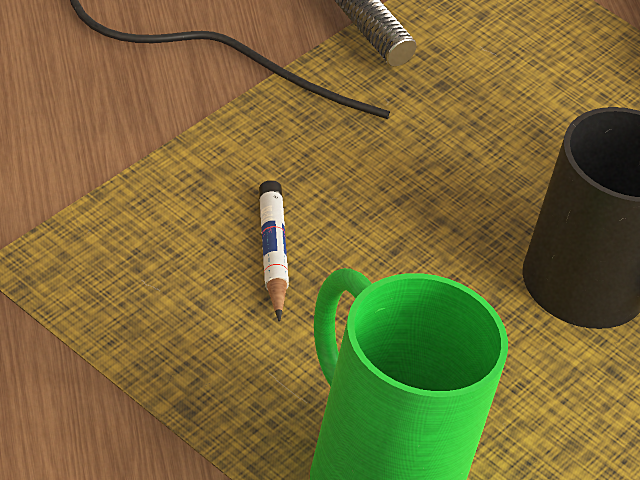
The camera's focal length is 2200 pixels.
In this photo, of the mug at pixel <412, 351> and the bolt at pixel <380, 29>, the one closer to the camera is the mug.
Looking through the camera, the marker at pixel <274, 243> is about 109 centimeters away.
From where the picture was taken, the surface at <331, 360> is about 101 centimeters away.
